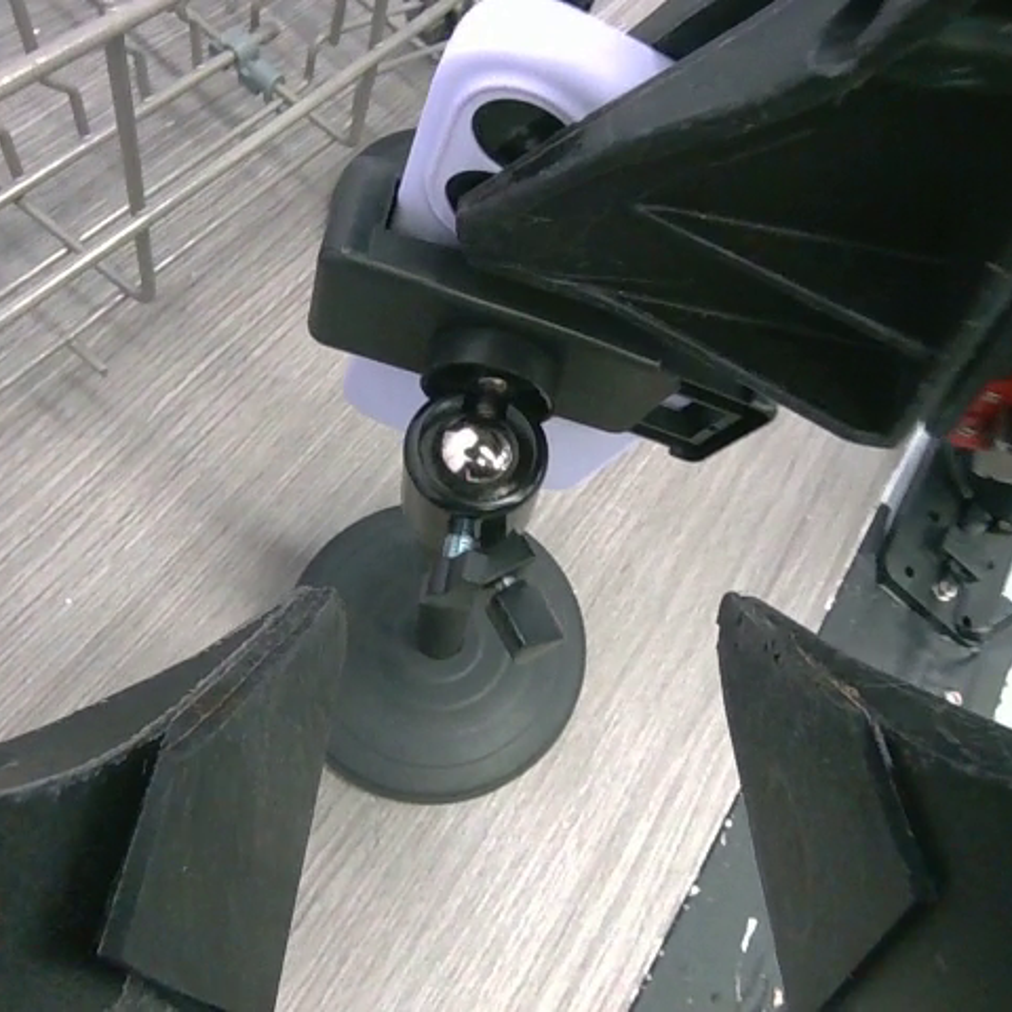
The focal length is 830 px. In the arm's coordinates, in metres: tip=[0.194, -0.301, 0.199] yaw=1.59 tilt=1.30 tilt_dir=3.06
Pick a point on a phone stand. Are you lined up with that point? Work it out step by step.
Phone stand: pixel (445, 707)
Spot straight below the gripper: (369, 734)
Offset right in the image: about 0.026 m
Offset up in the image: about 0.010 m
Image right, in the arm's axes = (cos(yaw), sin(yaw)) = (cos(1.59), sin(1.59)) = (-0.019, 1.000)
Image up, in the arm's axes = (-sin(yaw), cos(yaw)) = (-1.000, -0.019)
Move = offset right * image right + offset up * image up = 0.026 * (-0.019, 1.000) + 0.010 * (-1.000, -0.019) = (-0.010, 0.026) m
Target = tip + move = (0.194, -0.301) + (-0.010, 0.026) = (0.184, -0.275) m
Length of the move = sqrt((-0.010)^2 + 0.026^2) = 0.028 m
Lined up (within 0.02 m)? 0.028 >= 0.02, so no
